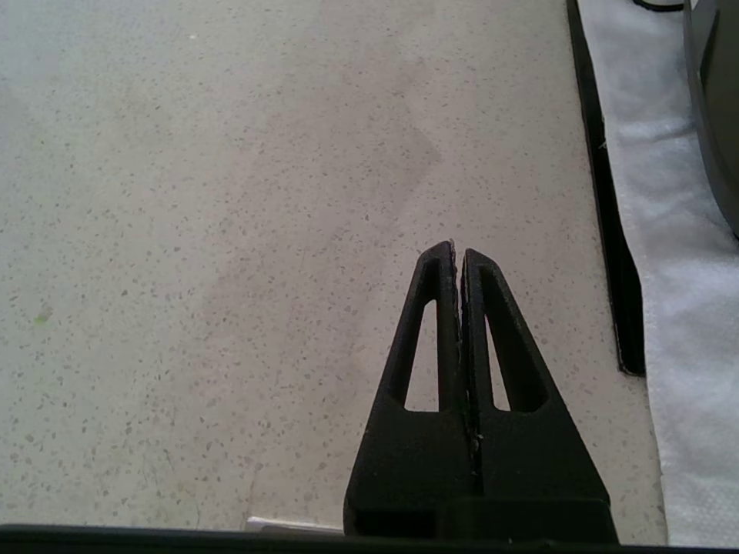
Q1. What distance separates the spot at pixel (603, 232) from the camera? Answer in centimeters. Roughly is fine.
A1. It's 36 cm away.

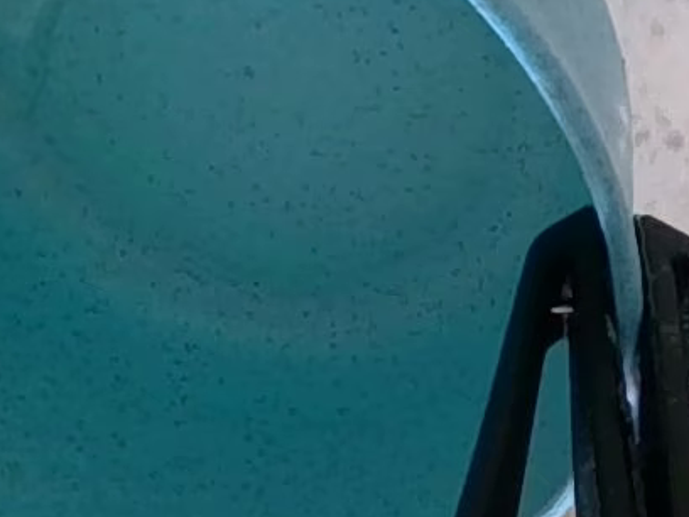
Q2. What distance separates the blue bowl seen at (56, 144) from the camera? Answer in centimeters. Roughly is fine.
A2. It's 16 cm away.

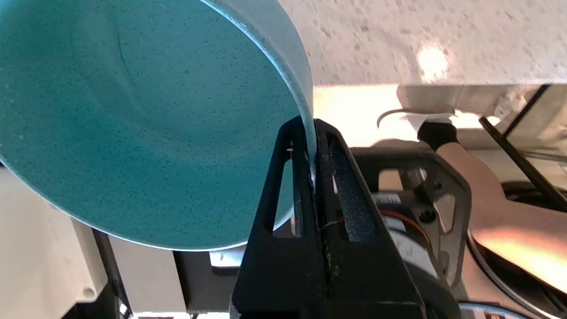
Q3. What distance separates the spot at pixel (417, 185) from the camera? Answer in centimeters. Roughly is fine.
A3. It's 27 cm away.

